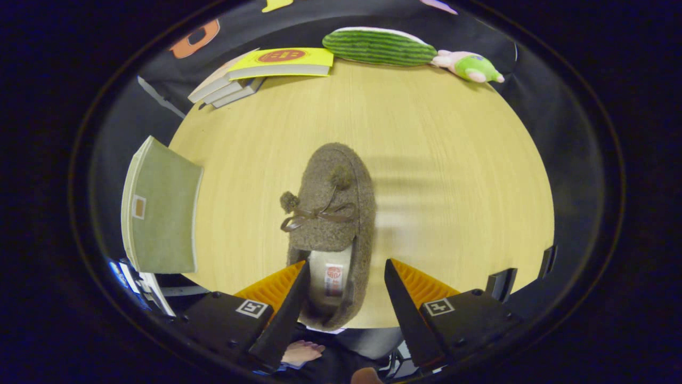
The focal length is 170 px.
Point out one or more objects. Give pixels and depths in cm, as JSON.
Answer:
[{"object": "table", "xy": [453, 160], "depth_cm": 24.6}]

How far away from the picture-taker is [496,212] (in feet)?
0.697

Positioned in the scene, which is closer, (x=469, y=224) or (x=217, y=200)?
(x=469, y=224)

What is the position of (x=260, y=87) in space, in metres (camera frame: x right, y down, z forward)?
(-0.261, -0.381, 0.370)

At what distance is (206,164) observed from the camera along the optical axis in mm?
307

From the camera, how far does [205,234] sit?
0.258m

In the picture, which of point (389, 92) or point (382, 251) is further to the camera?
point (389, 92)

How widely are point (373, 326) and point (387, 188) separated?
0.232 meters

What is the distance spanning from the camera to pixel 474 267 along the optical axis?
7.55 inches

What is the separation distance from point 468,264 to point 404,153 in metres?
0.221

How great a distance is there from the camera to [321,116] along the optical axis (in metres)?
0.297

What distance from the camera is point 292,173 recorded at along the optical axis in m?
0.265

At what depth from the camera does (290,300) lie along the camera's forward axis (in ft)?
0.283

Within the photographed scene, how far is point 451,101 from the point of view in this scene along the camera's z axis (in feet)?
0.952

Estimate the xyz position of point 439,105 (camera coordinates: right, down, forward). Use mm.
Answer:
(197, -228, 285)

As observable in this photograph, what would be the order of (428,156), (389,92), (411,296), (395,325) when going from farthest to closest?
(389,92) → (428,156) → (395,325) → (411,296)

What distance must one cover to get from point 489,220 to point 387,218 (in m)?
0.177

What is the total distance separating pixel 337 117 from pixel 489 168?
12.02 inches
